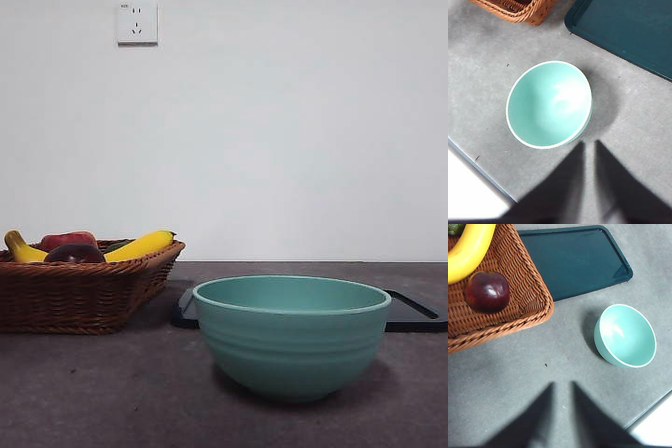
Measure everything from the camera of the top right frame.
- Would the tool's pointing direction hit within 5.1cm of the bowl at <549, 104>? (yes/no)
- no
